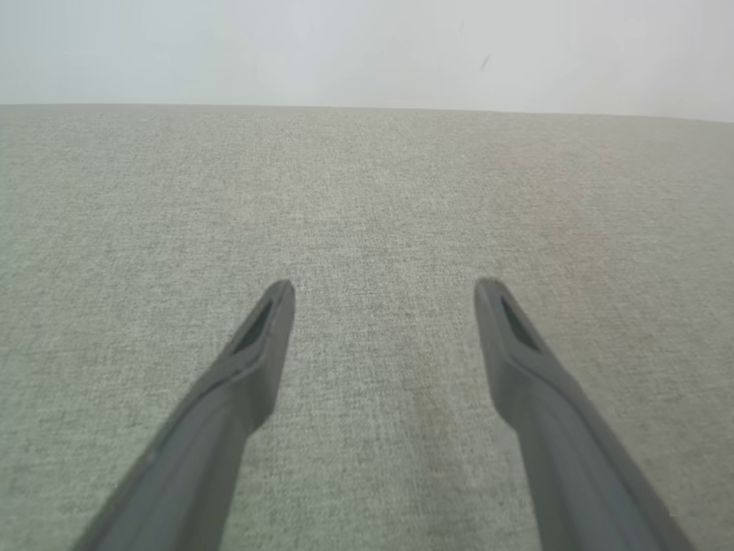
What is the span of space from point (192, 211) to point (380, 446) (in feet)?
0.47

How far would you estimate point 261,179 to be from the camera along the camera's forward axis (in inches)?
9.34

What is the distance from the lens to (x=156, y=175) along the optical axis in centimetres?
23.5

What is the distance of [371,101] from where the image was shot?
53.3 cm

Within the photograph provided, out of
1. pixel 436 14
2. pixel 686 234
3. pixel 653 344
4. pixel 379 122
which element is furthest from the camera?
pixel 436 14

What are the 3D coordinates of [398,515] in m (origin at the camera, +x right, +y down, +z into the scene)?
(0.009, 0.065, 0.118)

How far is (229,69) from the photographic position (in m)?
0.49

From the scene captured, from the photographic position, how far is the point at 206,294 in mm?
171

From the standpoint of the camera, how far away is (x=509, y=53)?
518 mm

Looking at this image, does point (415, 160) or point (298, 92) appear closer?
point (415, 160)

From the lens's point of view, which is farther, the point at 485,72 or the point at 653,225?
the point at 485,72

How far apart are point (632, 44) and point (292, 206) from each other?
21.27 inches

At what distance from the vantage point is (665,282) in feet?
0.62

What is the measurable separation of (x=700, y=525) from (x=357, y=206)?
0.581 feet

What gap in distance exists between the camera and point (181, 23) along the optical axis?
458mm

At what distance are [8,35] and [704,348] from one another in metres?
0.62

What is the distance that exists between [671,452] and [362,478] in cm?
9.9

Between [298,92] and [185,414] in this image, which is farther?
[298,92]

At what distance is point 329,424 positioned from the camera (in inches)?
5.32

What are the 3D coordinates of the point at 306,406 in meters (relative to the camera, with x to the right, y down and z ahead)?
(-0.019, 0.041, 0.139)

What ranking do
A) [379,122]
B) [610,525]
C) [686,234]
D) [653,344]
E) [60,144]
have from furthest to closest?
[379,122], [60,144], [686,234], [653,344], [610,525]

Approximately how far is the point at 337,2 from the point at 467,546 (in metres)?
0.51

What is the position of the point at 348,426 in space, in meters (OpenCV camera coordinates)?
(-0.006, 0.046, 0.135)
